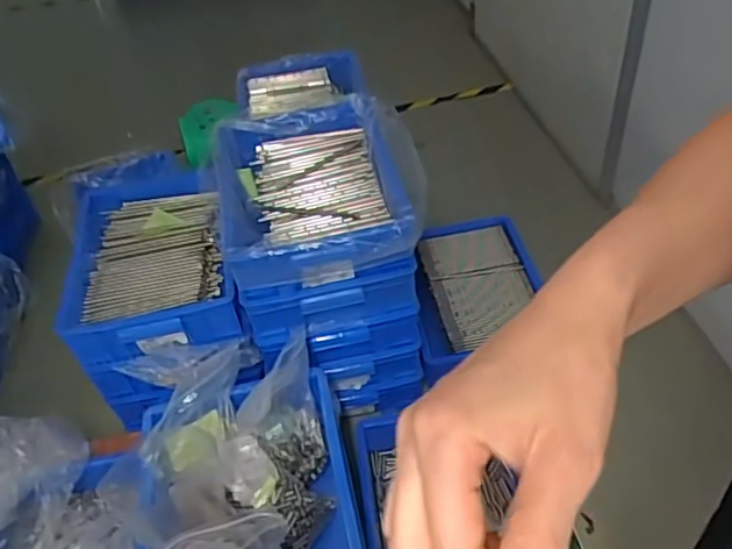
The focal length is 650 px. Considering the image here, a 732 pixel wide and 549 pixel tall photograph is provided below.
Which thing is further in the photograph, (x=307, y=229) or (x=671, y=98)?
(x=671, y=98)

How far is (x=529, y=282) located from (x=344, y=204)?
0.611m

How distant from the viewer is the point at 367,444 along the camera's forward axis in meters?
1.317

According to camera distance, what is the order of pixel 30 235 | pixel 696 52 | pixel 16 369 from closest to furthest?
pixel 696 52
pixel 16 369
pixel 30 235

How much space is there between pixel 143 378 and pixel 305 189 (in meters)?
0.457

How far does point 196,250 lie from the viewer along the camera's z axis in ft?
4.271

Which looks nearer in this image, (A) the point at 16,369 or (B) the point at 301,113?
(B) the point at 301,113

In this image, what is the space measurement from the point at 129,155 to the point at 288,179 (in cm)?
96.9

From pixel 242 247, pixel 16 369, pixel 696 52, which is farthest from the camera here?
pixel 16 369

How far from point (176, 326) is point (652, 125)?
1.174 metres

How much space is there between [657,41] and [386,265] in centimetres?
75.0

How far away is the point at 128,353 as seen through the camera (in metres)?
1.150

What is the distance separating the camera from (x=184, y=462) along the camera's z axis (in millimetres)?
949

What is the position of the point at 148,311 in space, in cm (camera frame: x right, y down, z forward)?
(-39.1, 6.6, 116.8)

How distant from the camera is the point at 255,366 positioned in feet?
3.978

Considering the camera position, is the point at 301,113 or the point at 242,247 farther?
the point at 301,113

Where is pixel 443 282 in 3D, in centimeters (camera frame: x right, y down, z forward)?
(18.7, 1.8, 157.5)

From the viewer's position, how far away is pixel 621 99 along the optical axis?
1448mm

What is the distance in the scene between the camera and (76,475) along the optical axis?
1.110 m

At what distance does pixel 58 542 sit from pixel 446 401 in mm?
1078

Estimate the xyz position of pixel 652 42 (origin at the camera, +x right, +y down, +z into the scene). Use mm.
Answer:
(577, -467, 1310)

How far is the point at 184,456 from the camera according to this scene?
0.945m

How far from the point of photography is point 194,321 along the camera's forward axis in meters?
1.133
